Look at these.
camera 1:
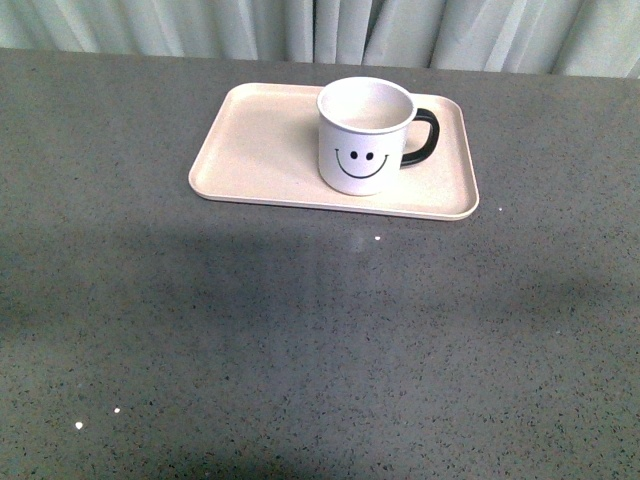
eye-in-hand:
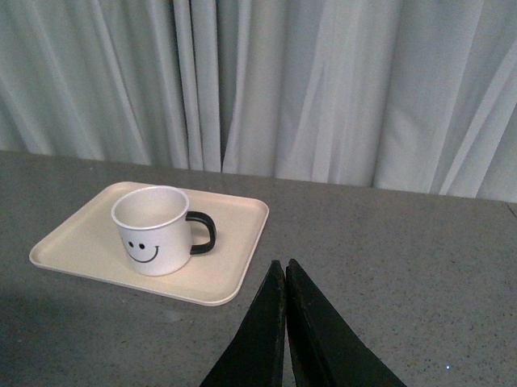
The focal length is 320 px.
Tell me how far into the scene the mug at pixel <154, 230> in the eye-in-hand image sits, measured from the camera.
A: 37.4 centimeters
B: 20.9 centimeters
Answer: A: 37.4 centimeters
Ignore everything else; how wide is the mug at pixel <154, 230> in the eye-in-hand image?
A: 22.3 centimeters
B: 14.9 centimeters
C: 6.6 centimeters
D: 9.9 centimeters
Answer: D: 9.9 centimeters
